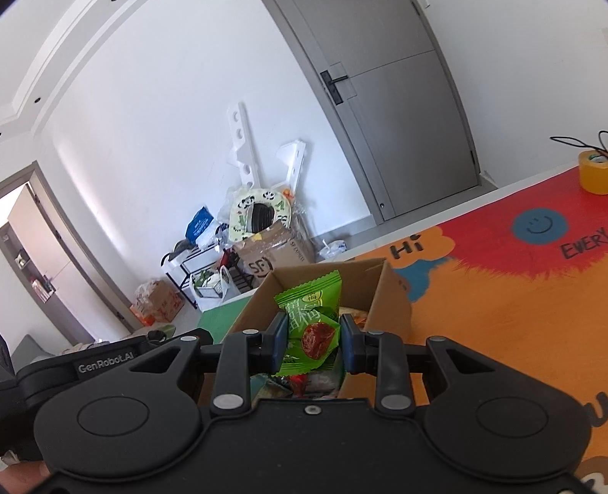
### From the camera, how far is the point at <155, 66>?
151.5 cm.

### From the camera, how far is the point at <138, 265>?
240.4 cm.

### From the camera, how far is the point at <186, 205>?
205.4 cm.

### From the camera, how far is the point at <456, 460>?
3.5 cm.

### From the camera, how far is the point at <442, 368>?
6.8 cm.

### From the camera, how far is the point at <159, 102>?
165.5 cm.

